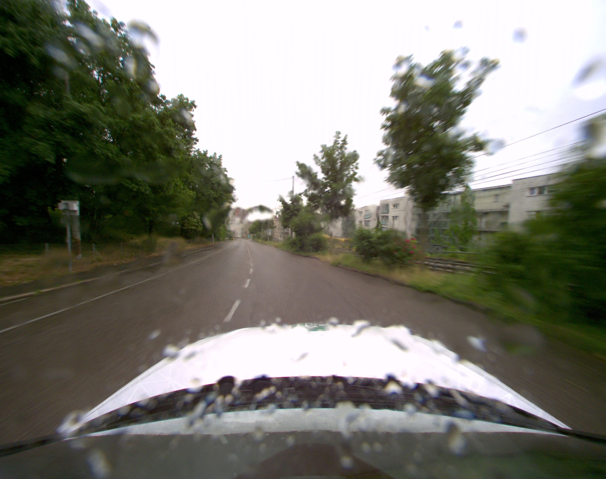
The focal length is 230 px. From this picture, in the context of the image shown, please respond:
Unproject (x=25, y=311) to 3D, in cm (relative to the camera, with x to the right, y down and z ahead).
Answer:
(-659, 170, 530)

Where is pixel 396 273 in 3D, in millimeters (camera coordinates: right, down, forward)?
(3078, 1215, 7793)

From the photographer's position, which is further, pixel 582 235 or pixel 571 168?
pixel 582 235

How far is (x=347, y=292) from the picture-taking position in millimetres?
6234

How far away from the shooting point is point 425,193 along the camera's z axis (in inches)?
274

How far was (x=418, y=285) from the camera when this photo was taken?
244 inches

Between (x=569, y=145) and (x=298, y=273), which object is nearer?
(x=569, y=145)

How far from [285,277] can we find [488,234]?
6517mm

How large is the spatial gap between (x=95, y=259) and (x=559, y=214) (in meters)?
17.3

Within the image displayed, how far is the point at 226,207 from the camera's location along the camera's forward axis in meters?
42.7

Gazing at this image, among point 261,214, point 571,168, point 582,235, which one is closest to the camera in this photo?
point 571,168

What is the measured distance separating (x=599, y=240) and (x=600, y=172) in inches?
35.3

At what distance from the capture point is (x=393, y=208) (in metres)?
50.8

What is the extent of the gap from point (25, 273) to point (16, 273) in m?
0.28

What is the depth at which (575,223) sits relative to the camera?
320 centimetres

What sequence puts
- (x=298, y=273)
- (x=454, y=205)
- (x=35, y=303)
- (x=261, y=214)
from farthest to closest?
(x=261, y=214) > (x=454, y=205) > (x=298, y=273) > (x=35, y=303)

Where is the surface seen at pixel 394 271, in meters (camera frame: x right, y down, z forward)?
(3.09, 1.16, 8.01)

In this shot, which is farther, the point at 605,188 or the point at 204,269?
the point at 204,269

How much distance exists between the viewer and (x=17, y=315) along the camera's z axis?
5001mm

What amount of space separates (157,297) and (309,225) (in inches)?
615

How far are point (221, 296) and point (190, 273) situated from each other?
18.1 feet

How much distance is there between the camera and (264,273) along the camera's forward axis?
393 inches

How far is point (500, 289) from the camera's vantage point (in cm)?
487
